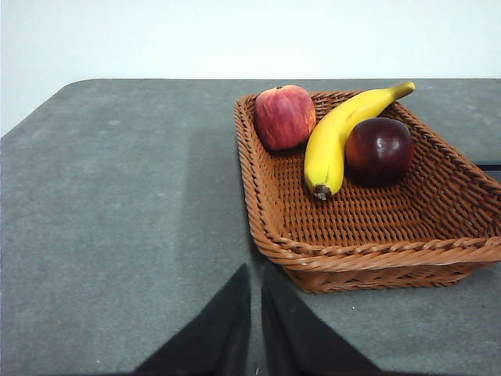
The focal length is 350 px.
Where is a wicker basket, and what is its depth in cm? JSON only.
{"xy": [437, 243], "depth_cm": 21.6}
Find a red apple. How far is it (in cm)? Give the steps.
Position in the image: (284, 116)
Edge pixels: (255, 125), (315, 110)
Size in the image = sqrt((315 - 255)**2 + (125 - 110)**2) = 62 px
Real size ~ 6.8 cm
Distance from the camera = focal length * real size / size in the image = 350 * 6.8 / 62 = 38.4 cm
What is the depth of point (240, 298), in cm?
9.6
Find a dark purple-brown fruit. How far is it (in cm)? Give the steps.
Position in the image: (378, 150)
Edge pixels: (379, 117), (379, 185)
Size in the image = 185 - 117 = 68 px
Real size ~ 6.5 cm
Distance from the camera = focal length * real size / size in the image = 350 * 6.5 / 68 = 33.5 cm
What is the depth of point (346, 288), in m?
0.26
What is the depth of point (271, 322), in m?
0.10
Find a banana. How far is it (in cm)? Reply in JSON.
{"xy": [338, 135], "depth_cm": 37.2}
